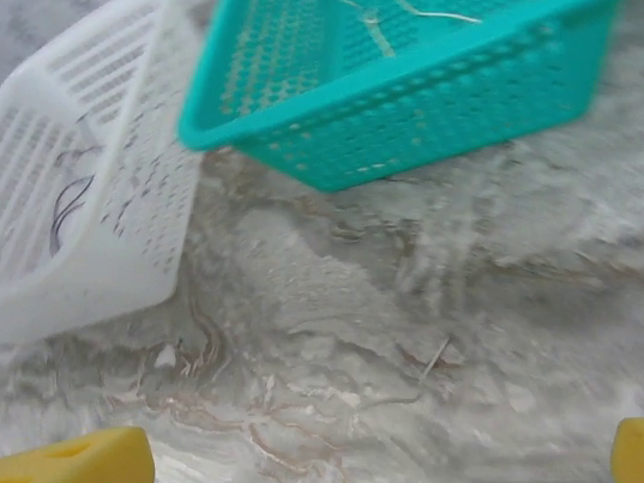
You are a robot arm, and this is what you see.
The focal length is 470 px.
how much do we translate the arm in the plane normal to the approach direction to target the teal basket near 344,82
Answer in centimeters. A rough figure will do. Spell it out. left two centimetres, up six centimetres
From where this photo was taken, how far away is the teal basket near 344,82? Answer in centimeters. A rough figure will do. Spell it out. twenty-two centimetres
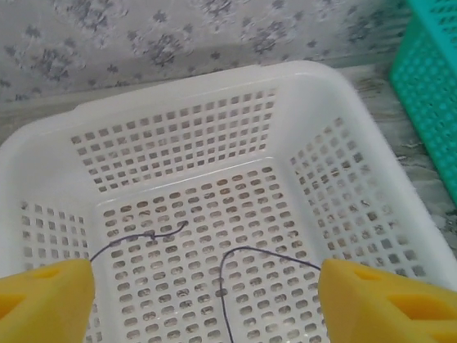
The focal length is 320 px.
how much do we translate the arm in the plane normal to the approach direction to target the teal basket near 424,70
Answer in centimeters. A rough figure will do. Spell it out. right twenty-one centimetres, up two centimetres
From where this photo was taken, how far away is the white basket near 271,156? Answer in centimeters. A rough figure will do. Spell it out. thirty-two centimetres
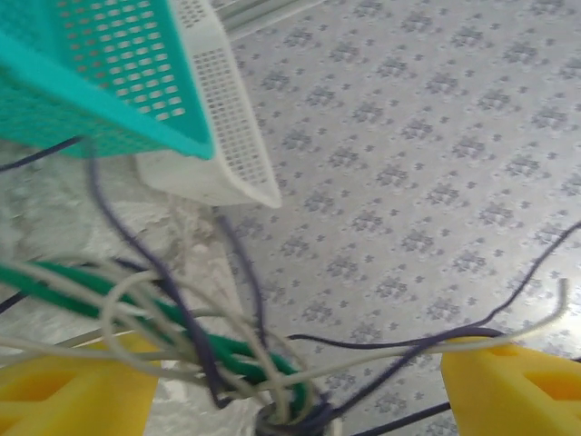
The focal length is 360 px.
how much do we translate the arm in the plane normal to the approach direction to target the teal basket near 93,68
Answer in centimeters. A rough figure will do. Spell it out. left eighteen centimetres, up six centimetres
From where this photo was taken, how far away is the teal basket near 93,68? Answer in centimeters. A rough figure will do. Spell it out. thirty-one centimetres
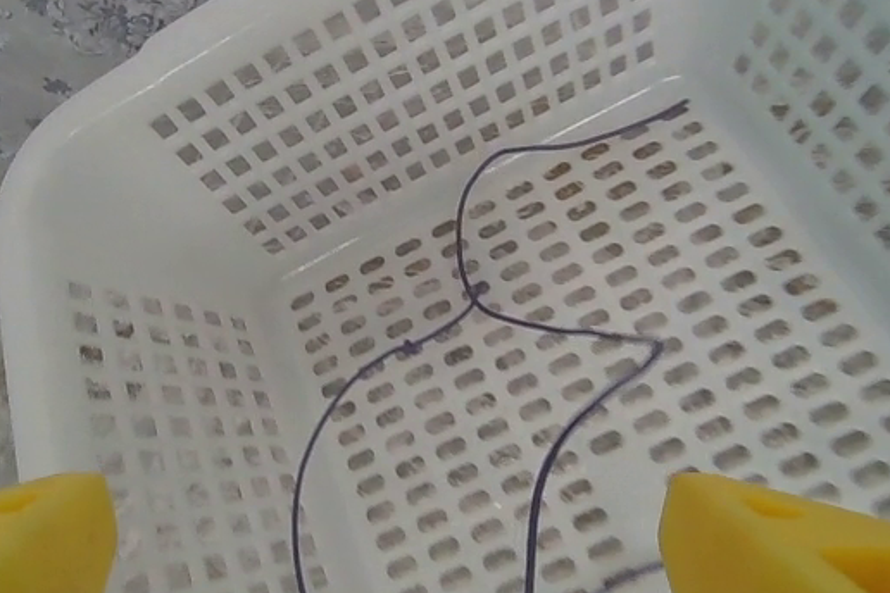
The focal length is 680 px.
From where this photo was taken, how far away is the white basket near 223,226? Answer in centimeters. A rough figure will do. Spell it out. twenty-four centimetres
